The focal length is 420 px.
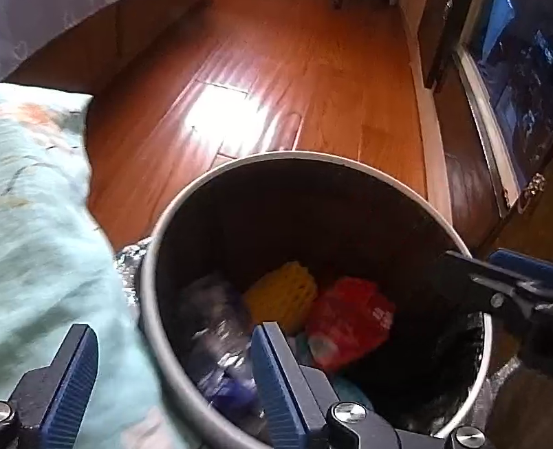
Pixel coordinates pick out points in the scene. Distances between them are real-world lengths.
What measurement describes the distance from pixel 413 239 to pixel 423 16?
131.9 centimetres

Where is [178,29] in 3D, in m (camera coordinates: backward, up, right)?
(-1.360, 0.688, -0.315)

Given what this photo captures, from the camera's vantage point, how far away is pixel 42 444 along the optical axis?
0.065 m

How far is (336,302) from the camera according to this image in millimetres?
307

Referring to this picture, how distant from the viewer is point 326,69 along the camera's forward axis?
4.412 feet

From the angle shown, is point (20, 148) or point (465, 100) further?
point (465, 100)

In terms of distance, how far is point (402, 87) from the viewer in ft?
4.526

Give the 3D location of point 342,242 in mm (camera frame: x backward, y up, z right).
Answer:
(-320, -13, 50)

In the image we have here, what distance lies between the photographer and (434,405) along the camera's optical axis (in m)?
0.214

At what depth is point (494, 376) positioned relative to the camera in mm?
468

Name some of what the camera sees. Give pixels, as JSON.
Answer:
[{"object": "crumpled clear plastic bottle", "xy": [219, 324]}]

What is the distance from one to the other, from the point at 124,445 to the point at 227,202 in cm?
16.7

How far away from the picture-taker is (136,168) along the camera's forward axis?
2.909ft

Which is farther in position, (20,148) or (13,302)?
(20,148)

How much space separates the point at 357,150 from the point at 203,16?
0.863 m

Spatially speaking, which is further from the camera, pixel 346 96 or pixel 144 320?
pixel 346 96

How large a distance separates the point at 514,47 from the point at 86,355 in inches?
33.33

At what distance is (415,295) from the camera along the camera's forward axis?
0.964 feet
